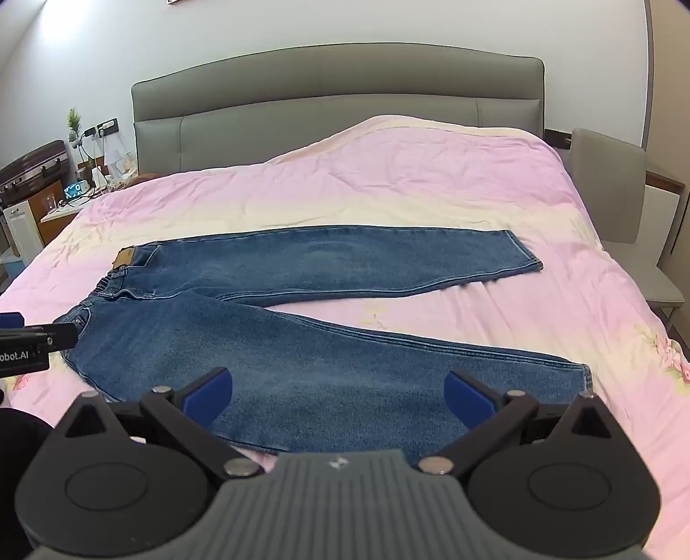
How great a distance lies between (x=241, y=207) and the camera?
83.5 cm

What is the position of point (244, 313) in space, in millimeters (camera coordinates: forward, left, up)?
(499, 158, -52)

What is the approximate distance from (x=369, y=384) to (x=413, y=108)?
42.79 inches

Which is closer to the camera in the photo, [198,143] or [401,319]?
[401,319]

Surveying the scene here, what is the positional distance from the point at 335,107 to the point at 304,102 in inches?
4.85

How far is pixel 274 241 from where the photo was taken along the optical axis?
0.700m

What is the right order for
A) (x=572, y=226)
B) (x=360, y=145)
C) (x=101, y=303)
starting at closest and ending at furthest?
1. (x=101, y=303)
2. (x=572, y=226)
3. (x=360, y=145)

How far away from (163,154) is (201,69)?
0.425m

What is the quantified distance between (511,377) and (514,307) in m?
0.158

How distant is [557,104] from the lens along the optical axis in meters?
1.100

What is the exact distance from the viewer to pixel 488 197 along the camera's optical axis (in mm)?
812

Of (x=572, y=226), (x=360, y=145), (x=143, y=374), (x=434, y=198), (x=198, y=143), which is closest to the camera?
(x=143, y=374)

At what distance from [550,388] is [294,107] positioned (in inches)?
48.41

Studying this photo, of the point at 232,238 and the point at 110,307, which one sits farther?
the point at 232,238

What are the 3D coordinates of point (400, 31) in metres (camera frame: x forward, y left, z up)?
(1.041, -0.220, 1.016)

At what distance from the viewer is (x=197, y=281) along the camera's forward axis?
23.39 inches

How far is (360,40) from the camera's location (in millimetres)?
1082

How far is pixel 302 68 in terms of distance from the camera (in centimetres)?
108.5

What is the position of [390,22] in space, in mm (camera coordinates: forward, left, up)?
(1024, -180, 1049)

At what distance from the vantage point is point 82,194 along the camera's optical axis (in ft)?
4.586

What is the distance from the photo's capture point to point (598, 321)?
17.58 inches

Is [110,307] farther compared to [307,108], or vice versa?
[307,108]

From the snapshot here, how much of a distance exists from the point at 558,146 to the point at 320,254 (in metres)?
1.349
